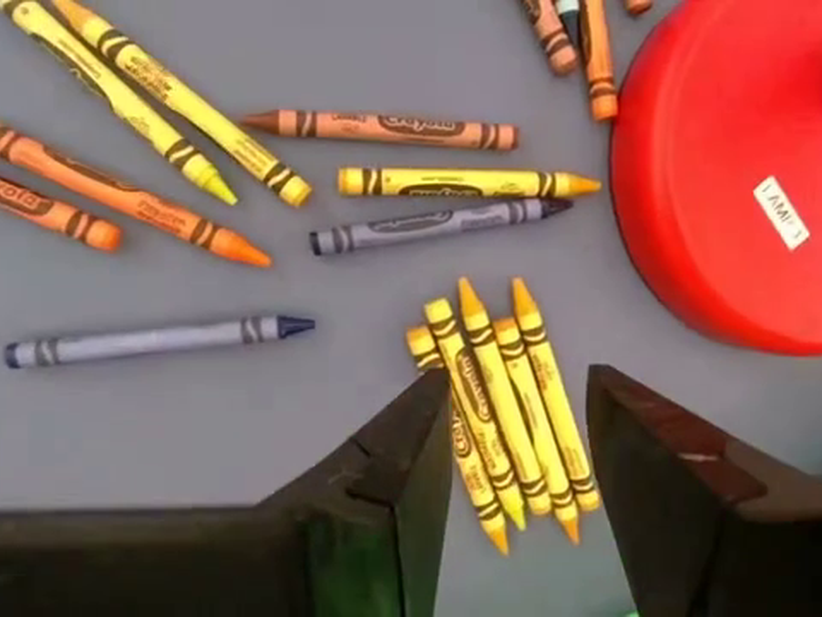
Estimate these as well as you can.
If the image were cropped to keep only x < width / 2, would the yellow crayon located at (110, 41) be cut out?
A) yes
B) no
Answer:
B
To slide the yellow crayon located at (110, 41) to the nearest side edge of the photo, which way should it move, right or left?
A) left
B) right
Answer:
A
